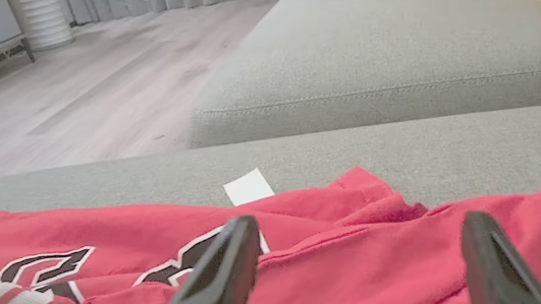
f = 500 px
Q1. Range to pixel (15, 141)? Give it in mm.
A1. Approximately 1853 mm

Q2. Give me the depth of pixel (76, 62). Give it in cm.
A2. Approximately 291.0 cm

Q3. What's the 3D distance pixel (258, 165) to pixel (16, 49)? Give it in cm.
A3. Approximately 343.2 cm

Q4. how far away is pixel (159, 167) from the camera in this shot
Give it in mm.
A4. Approximately 433 mm

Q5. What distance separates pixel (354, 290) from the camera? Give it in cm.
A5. Approximately 19.9 cm

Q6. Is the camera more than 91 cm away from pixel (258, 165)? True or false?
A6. False

